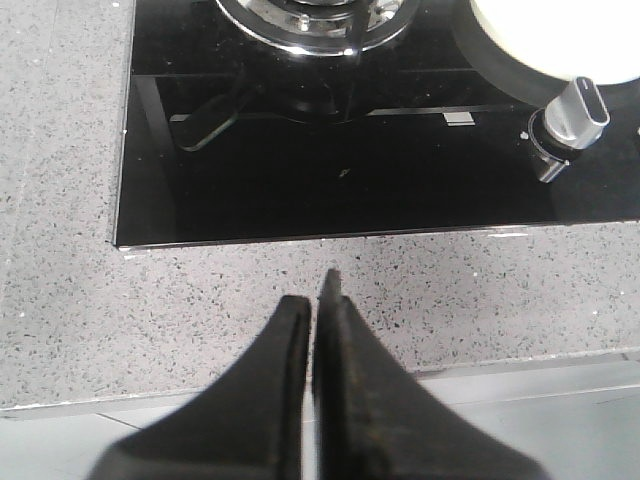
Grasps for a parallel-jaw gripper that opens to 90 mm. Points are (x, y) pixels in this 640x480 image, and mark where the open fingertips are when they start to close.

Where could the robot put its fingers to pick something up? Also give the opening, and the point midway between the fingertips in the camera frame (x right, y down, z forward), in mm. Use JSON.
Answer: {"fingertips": [[520, 141], [611, 139]], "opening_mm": 70, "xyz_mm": [178, -56, 357]}

